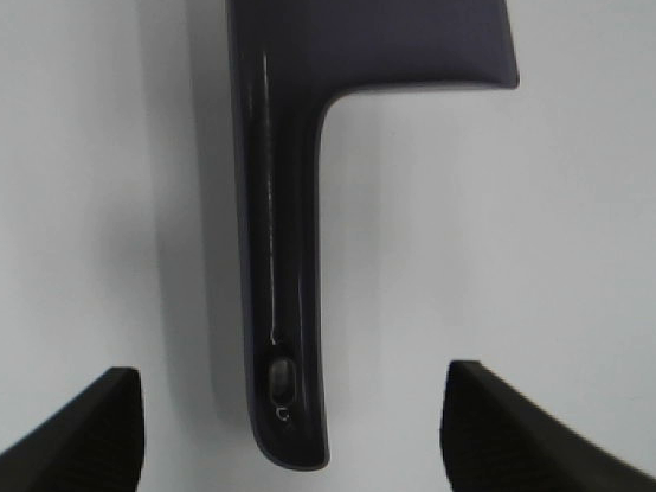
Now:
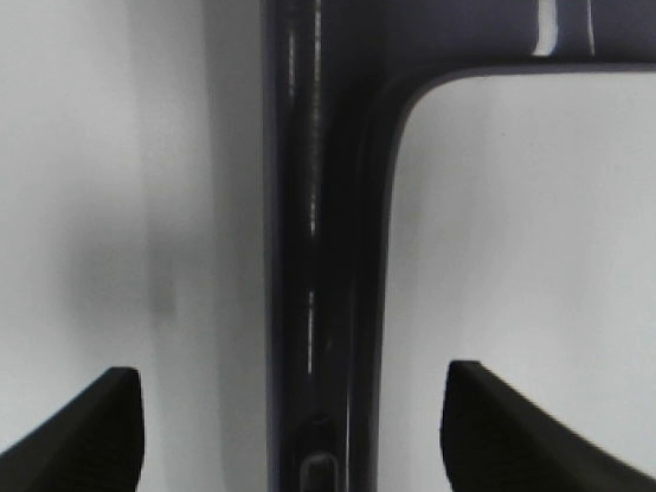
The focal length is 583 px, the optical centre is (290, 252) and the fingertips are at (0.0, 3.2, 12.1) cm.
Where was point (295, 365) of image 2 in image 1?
[261, 301]
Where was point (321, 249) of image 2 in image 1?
[273, 211]
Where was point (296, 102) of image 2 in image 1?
[254, 114]
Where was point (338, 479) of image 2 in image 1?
[296, 379]
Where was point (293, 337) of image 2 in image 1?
[258, 281]
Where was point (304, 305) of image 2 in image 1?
[266, 252]
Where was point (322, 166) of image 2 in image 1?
[273, 156]
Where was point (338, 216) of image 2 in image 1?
[282, 187]
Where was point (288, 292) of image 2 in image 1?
[253, 243]
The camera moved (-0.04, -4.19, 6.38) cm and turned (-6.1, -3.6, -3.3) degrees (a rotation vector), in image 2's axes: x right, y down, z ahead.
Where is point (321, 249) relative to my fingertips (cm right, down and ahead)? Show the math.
In image 1: (273, 211)
Lens distortion: small
With the camera's turn undone = (273, 211) rotated by (6.1, 3.6, 3.3) degrees = (314, 148)
Parallax in y = 148 - 249 = -101 px
Pixels from centre = 148 - 252 = -104 px
Depth = (focal length * move down - pixels from centre * move ahead) / parallax = (583 * (-4.19) - (-104) * 6.38) / (-101) = (-2442.77 - (-663.52)) / (-101) = -1779.25 / (-101) = 17.6 cm
Right of the camera = (x - centre x) * depth / focal length = (321 - 290) * 17.6 / 583 = 0.9 cm
Down from the camera = (y - centre y) * depth / focal length = (249 - 252) * 17.6 / 583 = -0.1 cm
From the fingertips = (right, down, depth) - fingertips = (0.9, -0.1, 17.6) - (0.0, 3.2, 12.1) = (0.9, -3.3, 5.5) cm
Between the fingers? no
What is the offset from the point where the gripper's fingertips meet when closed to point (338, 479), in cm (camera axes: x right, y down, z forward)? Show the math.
In image 1: (296, 379)
Lens distortion: small
With the camera's turn undone = (296, 379) rotated by (6.1, 3.6, 3.3) degrees = (327, 317)
Parallax in y = 317 - 479 = -162 px
Pixels from centre = 317 - 252 = 65 px
Depth = (focal length * move down - pixels from centre * move ahead) / parallax = (583 * (-4.19) - 65 * 6.38) / (-162) = (-2442.77 - 414.7) / (-162) = -2857.47 / (-162) = 17.6 cm
Right of the camera = (x - centre x) * depth / focal length = (338 - 290) * 17.6 / 583 = 1.4 cm
Down from the camera = (y - centre y) * depth / focal length = (479 - 252) * 17.6 / 583 = 6.9 cm
From the fingertips = (right, down, depth) - fingertips = (1.4, 6.9, 17.6) - (0.0, 3.2, 12.1) = (1.4, 3.7, 5.5) cm
Between the fingers? no
